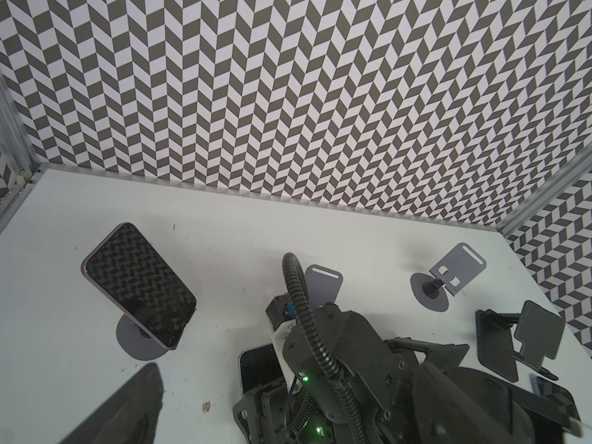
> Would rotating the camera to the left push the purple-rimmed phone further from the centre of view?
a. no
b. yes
a
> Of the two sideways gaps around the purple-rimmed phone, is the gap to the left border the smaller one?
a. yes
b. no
a
